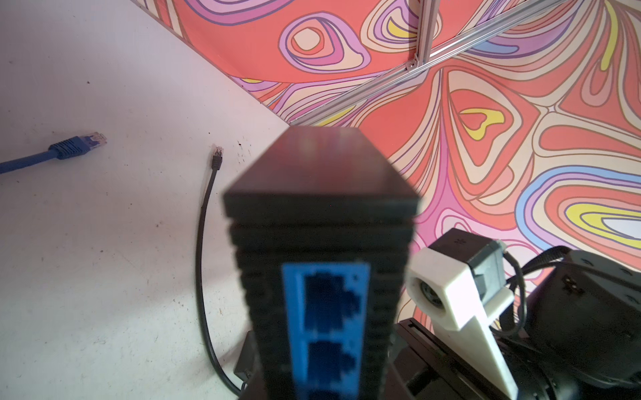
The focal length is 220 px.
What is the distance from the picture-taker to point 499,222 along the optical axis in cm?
59.1

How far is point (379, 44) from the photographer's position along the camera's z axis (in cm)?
59.5

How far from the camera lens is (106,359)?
0.18 metres

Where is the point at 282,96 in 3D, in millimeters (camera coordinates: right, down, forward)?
(-120, -274, 661)

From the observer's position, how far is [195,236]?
0.28 meters

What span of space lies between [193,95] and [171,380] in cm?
35.8

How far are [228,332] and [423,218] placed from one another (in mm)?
564

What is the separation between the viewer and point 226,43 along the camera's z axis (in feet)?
1.49

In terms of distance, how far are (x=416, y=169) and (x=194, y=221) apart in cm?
59.7

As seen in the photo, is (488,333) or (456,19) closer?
(488,333)

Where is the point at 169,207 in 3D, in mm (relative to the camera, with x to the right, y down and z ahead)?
(-183, 12, 267)

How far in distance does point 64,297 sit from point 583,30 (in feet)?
3.46

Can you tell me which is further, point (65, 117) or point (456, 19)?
point (456, 19)

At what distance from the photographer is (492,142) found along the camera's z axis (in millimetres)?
613

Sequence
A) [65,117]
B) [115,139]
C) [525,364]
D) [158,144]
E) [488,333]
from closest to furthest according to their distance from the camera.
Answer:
[488,333], [525,364], [65,117], [115,139], [158,144]

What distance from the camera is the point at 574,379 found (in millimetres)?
166

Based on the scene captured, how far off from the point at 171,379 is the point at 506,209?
0.74 m

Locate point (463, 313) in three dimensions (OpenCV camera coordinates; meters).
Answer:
(0.072, 0.057, 0.116)

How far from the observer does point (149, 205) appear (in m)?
0.24

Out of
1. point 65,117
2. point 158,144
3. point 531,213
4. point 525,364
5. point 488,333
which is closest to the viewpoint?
point 488,333

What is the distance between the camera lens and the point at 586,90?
0.56 m

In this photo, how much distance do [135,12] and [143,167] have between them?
22.2 centimetres
